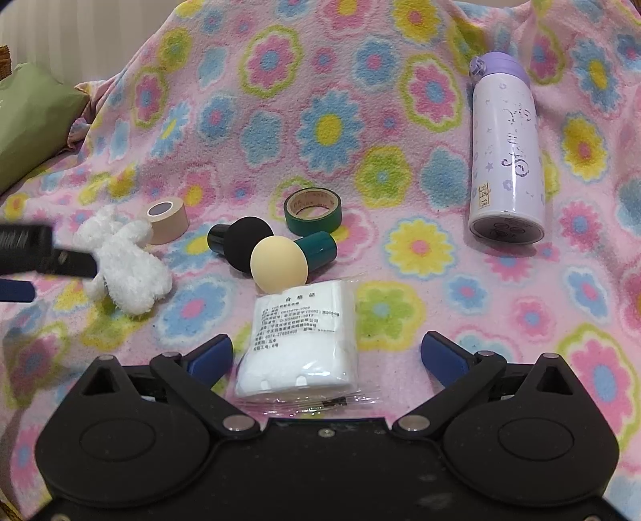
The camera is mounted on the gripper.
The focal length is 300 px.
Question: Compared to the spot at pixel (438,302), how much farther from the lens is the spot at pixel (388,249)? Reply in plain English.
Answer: Taking the spot at pixel (438,302) as the reference, the spot at pixel (388,249) is farther away by 46 millimeters.

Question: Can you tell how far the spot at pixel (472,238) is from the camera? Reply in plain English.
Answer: The camera's distance to the spot at pixel (472,238) comes out to 219 millimeters.

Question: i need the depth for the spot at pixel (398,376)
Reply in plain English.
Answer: In camera coordinates, the spot at pixel (398,376) has a depth of 131 millimeters.

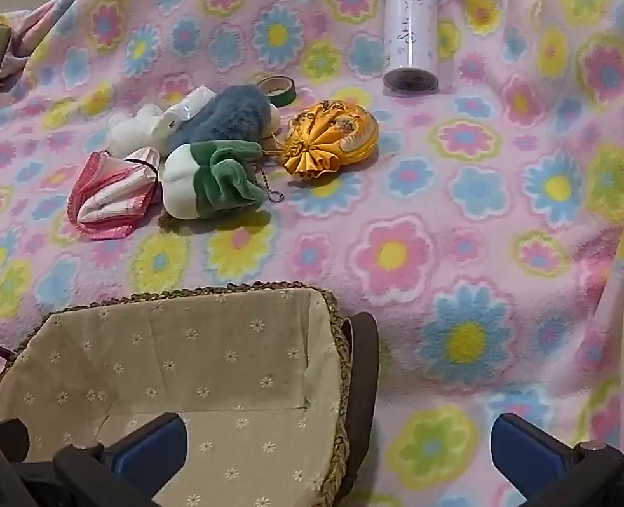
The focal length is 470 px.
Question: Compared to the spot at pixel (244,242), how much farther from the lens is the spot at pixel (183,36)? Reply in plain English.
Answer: Taking the spot at pixel (244,242) as the reference, the spot at pixel (183,36) is farther away by 205 millimeters.

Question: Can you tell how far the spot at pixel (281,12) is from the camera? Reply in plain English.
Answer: The camera's distance to the spot at pixel (281,12) comes out to 534 millimeters.

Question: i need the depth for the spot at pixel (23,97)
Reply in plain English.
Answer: In camera coordinates, the spot at pixel (23,97) has a depth of 607 millimeters.

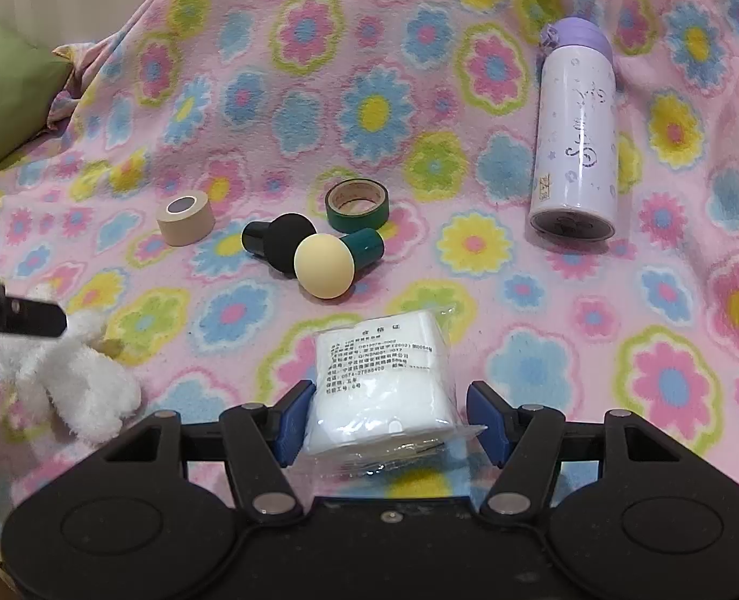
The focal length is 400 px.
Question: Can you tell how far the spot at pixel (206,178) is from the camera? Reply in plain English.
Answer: The camera's distance to the spot at pixel (206,178) comes out to 337 millimeters.

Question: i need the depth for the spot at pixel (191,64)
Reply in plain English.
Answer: In camera coordinates, the spot at pixel (191,64) has a depth of 323 millimeters.

